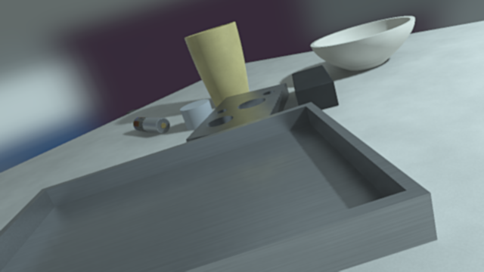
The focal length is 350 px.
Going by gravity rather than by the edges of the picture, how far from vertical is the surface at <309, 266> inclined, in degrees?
0 deg
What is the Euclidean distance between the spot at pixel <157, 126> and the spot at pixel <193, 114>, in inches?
2.1 inches
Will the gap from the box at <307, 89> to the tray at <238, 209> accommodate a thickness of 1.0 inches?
yes
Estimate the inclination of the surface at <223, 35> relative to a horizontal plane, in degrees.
89 deg
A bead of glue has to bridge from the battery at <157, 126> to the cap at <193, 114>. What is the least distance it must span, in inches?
1.0 inches
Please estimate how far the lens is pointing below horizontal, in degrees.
18 deg
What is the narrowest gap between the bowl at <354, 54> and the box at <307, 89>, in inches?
0.6 inches
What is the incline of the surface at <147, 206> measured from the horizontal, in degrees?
0 deg
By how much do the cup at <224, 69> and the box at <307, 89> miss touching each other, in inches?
2.8 inches
